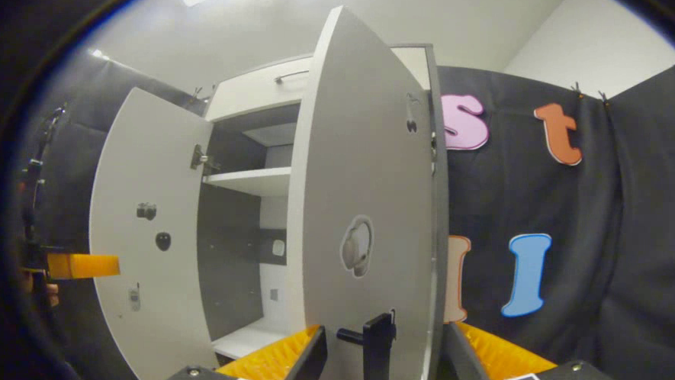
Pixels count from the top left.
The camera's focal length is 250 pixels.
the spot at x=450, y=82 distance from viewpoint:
0.685m
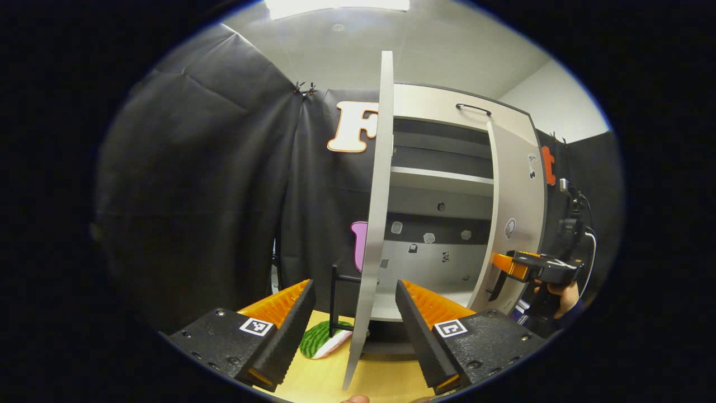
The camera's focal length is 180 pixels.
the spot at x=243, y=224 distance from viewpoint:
0.474m
